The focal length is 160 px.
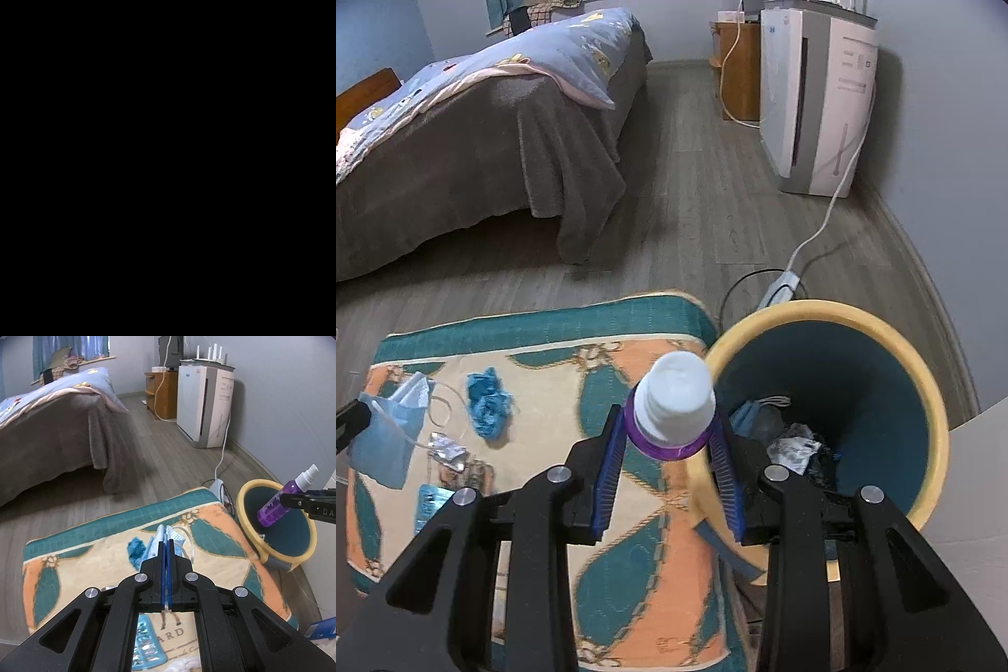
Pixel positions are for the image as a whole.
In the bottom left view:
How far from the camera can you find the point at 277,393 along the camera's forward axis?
0.517 meters

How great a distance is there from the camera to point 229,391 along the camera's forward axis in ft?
2.457

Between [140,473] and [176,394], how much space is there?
991 millimetres

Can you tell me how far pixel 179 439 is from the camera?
1.113 metres

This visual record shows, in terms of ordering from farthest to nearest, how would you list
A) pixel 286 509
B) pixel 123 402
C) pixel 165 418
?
pixel 123 402 > pixel 165 418 > pixel 286 509

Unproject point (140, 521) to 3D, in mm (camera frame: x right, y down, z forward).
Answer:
(-57, 36, 333)

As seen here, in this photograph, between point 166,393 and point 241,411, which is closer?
point 241,411

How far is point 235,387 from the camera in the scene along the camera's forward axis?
30.71 inches

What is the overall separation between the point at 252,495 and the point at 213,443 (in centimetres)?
73.8

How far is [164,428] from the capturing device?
1.264m

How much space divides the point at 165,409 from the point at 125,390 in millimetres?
1774

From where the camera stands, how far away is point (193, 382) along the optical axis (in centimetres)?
75.9

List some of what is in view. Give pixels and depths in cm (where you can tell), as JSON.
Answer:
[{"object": "bin", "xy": [249, 522]}, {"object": "blue mask", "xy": [167, 536]}, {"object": "blue pill pack", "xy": [149, 646]}, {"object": "rug", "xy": [76, 568], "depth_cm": 26.1}, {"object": "purple bottle", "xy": [274, 508], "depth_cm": 19.6}, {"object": "blue rag", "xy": [137, 550], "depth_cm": 26.9}]

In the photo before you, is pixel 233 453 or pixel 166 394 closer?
pixel 233 453

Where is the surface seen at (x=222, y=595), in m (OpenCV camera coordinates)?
(0.028, 0.048, 0.070)

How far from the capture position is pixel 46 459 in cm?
53.1

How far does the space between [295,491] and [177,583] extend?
19.3 cm

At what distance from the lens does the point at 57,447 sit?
0.516 m
